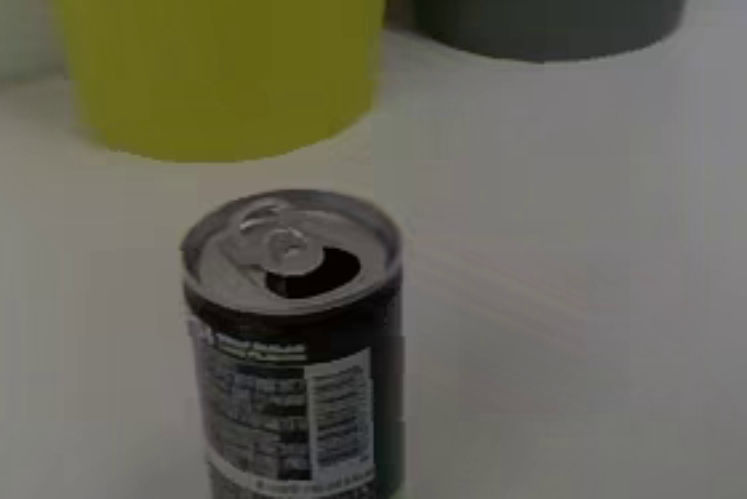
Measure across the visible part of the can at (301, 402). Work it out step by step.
Real size ≈ 4.9 cm
Endpoints: (202, 405), (402, 400)
Apparent size = √((402 - 202)² + (405 - 400)²) = 200 px
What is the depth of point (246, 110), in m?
0.497
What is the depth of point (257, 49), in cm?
47.9
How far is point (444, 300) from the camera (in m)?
0.396
